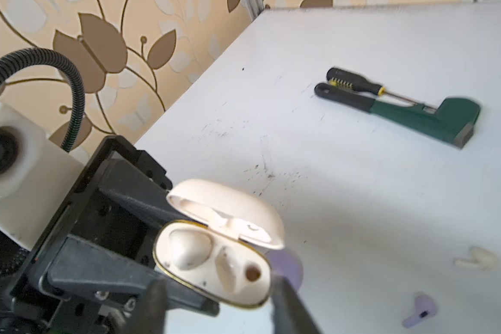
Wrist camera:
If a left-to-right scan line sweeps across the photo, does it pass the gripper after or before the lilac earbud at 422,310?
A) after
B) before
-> B
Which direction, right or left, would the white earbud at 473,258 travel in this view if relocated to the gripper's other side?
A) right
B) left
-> B
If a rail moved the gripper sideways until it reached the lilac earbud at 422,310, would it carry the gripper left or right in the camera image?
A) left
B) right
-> B
